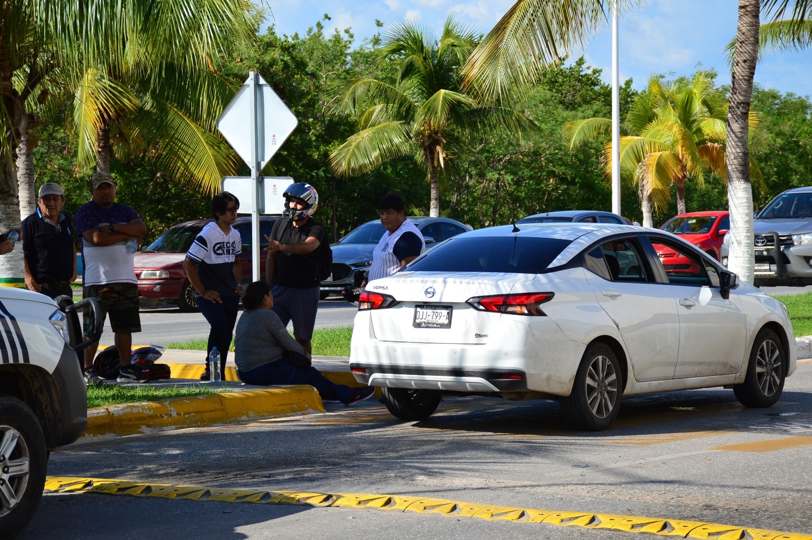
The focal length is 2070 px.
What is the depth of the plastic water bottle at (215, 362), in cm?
1942.8
